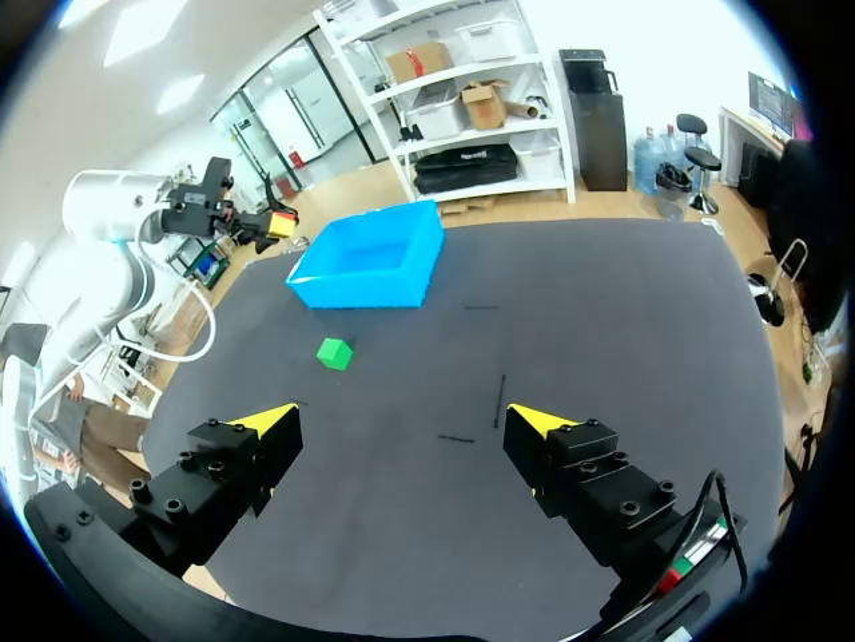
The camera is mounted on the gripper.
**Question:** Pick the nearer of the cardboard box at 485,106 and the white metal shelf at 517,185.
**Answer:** The cardboard box

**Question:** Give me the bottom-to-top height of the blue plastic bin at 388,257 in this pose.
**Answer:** 7.4 cm

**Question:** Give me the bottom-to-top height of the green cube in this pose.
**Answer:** 2.7 cm

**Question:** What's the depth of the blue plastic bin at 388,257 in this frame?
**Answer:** 49.0 cm

